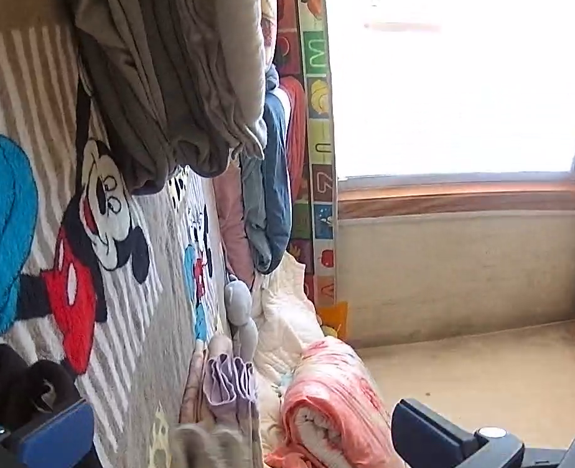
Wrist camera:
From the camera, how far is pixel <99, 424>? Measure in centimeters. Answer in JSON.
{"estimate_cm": 28.3}

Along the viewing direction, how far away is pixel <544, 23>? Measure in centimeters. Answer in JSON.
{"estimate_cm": 166.1}

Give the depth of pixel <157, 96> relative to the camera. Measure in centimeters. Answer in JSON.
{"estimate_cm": 37.6}

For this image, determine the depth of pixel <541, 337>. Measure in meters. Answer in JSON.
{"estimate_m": 2.241}

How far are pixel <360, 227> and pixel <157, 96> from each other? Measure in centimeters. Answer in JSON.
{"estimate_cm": 164.4}

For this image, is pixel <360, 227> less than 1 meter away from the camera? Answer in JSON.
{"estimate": false}

